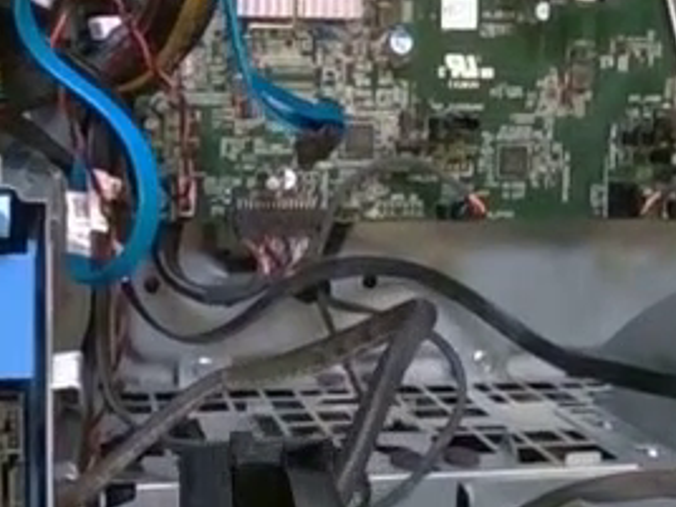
(1) Estimate the distance from the camera to the surface at column 379, row 71.
Solution: roughly 35.7 cm
(2) Estimate, in the real 3D scene, the distance from the surface at column 377, row 117 to the surface at column 641, row 475.
Solution: roughly 14.7 cm
(3) For my depth test, please say which of the surface at column 356, row 157 and the surface at column 109, row 170 is the farther object.
Solution: the surface at column 356, row 157
